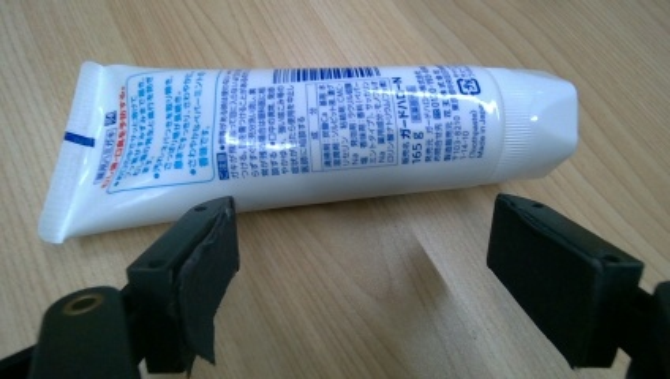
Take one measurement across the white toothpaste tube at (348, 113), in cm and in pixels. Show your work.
Real span ≈ 15.6 cm
Opposite edges: (61, 154), (571, 83)
Apparent span = √((571 - 61)² + (154 - 83)²) = 515 px
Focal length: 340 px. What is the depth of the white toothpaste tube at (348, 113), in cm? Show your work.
Distance from the camera = focal length · real span / apparent span = 340 · 15.6 / 515 = 10.3 cm
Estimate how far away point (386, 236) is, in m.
0.119
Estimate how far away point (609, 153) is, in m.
0.149
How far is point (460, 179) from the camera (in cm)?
11.0
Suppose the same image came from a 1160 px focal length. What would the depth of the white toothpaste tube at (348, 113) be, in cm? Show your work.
Distance from the camera = focal length · real span / apparent span = 1160 · 15.6 / 515 = 35.1 cm
